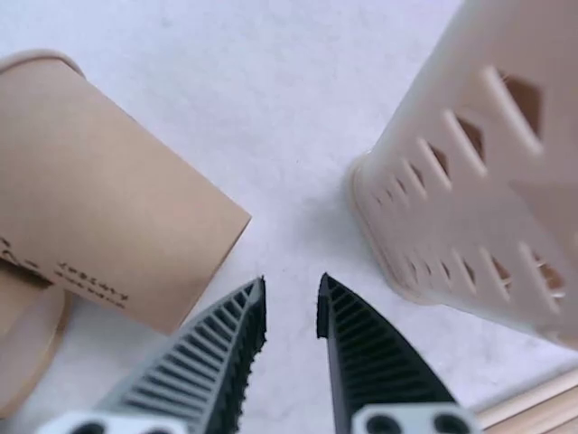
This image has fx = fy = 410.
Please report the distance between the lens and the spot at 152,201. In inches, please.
Roughly 4.9 in from the viewpoint.
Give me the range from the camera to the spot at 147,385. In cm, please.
8.7 cm.
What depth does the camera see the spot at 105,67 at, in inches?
About 7.0 in from the camera.
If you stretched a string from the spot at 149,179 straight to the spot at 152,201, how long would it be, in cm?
About 0.7 cm.
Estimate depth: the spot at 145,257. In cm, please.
Roughly 12.2 cm.
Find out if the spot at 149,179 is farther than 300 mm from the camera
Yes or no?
No.
